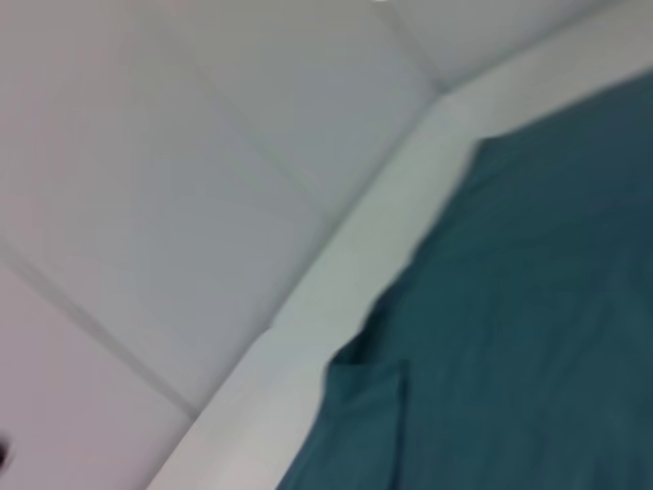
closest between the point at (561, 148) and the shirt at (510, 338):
The shirt at (510, 338)
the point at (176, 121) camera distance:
92.3 cm
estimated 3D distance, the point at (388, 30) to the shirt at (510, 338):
83.3 cm
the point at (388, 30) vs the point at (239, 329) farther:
The point at (388, 30)
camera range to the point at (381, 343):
62.4 cm
